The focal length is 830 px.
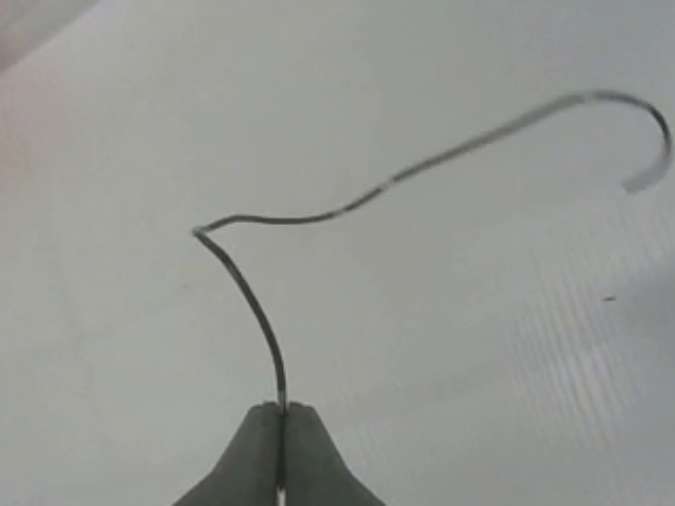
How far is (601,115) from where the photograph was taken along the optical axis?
0.35 meters

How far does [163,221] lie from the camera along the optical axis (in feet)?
1.47

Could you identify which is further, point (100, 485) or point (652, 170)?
point (100, 485)

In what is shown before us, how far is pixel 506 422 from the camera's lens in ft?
1.19

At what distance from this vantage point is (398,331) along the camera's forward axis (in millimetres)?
386

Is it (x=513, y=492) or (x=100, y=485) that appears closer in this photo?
(x=513, y=492)

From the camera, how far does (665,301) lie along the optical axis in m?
0.34

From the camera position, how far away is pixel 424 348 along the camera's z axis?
0.38 m

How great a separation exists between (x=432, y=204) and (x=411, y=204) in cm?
1.0

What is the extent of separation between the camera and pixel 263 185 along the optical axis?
0.42 m

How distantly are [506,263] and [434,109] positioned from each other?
77 millimetres

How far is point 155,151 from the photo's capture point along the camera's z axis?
451mm

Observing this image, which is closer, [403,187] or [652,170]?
[652,170]

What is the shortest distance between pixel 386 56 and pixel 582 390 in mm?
174

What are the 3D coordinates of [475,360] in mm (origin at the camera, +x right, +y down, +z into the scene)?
(61, 48, 369)

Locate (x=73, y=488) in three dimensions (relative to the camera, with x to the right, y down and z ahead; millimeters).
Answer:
(-158, 140, 474)

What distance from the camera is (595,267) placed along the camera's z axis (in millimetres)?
349

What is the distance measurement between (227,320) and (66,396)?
125mm

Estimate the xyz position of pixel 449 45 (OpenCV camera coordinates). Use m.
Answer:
(0.049, -0.091, 0.379)

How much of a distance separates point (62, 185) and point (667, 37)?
327 millimetres

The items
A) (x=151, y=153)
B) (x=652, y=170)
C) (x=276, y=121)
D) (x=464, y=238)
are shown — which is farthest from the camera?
(x=151, y=153)

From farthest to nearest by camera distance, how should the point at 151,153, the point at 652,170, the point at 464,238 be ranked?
the point at 151,153
the point at 464,238
the point at 652,170

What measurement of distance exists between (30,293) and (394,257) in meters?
0.24
